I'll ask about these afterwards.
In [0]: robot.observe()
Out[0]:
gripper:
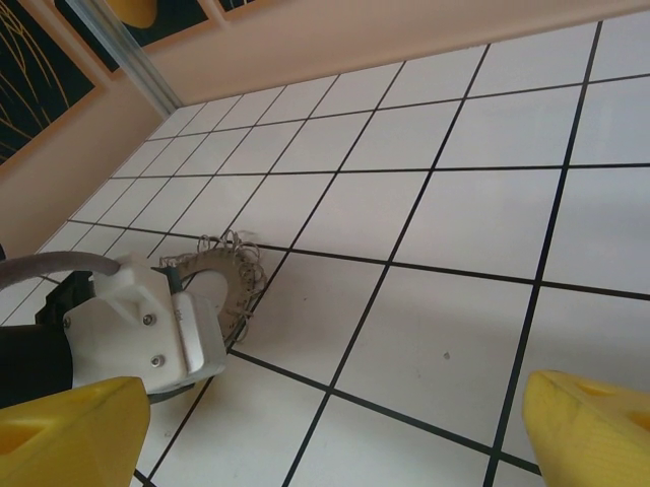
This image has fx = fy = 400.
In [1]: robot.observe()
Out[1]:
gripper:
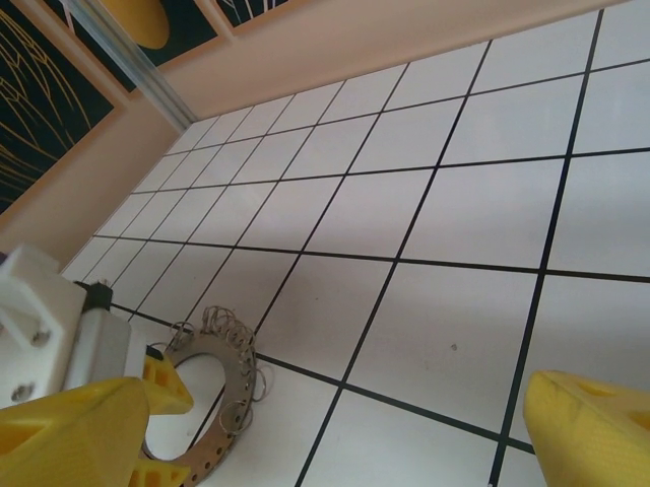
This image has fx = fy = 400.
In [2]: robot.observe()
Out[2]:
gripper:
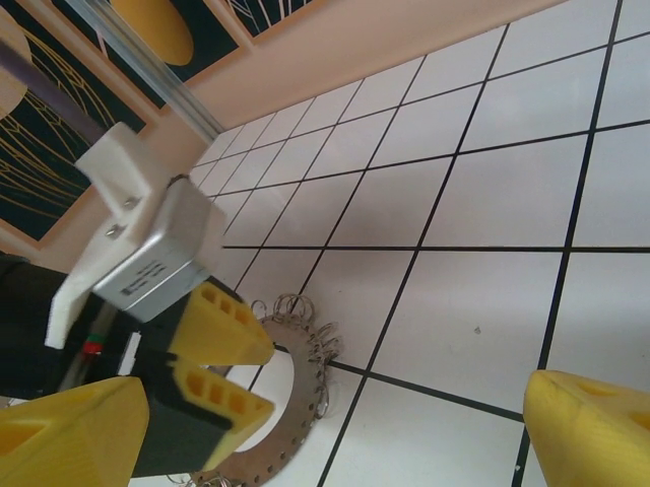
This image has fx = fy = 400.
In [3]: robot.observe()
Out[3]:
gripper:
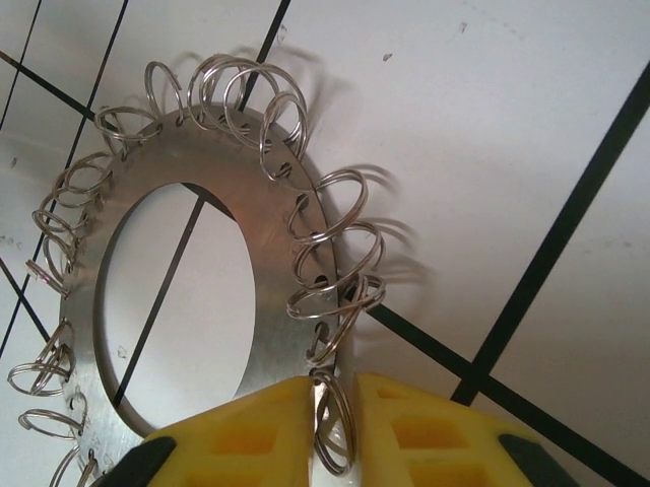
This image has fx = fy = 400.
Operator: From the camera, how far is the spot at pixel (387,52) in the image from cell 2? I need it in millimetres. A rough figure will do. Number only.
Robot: 566
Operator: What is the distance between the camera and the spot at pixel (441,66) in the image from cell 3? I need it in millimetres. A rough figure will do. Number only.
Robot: 94
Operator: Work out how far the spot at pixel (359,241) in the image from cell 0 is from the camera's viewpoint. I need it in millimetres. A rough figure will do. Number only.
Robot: 324
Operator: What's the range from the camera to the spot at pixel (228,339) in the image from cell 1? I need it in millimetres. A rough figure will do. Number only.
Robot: 339
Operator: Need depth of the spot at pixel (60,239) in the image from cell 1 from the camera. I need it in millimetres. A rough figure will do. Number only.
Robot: 716
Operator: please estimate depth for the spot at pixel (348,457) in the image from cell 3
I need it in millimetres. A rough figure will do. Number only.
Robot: 93
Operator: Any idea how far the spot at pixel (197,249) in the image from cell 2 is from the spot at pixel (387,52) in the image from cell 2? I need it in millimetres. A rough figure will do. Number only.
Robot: 528
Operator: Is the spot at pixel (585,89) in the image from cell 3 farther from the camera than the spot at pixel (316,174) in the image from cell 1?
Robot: Nope.
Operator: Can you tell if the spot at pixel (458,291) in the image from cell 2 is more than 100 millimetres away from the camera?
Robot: Yep.
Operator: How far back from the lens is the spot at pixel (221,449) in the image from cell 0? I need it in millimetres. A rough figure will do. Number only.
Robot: 258
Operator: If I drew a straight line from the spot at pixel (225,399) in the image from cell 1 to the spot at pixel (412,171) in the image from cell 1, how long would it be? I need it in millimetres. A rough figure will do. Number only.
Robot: 244
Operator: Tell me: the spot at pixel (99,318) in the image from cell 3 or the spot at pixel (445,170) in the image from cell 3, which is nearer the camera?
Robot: spot at pixel (445,170) in the image from cell 3
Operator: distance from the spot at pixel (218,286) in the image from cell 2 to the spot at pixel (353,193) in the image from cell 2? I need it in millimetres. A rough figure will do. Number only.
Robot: 209
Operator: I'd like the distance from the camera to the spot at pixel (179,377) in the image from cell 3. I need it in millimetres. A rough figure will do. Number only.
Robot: 132
